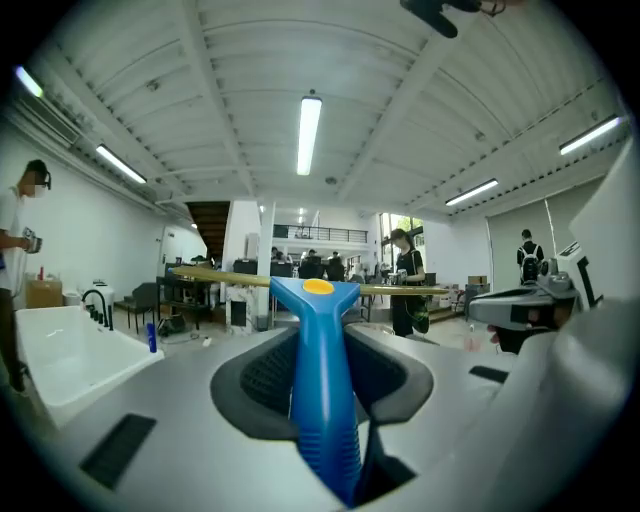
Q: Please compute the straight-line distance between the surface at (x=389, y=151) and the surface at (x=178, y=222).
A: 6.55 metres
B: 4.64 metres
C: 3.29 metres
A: A
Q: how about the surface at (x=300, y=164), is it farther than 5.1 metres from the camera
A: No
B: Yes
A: A
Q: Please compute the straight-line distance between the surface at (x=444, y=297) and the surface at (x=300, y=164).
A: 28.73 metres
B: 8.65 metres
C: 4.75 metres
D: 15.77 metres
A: C
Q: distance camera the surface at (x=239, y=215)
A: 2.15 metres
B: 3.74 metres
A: B
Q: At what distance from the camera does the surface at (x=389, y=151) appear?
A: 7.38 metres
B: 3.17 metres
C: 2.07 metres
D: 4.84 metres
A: C
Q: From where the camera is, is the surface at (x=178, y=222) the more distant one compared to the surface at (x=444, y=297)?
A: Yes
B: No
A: A
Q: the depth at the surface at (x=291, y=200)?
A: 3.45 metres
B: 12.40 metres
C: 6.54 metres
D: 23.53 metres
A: A
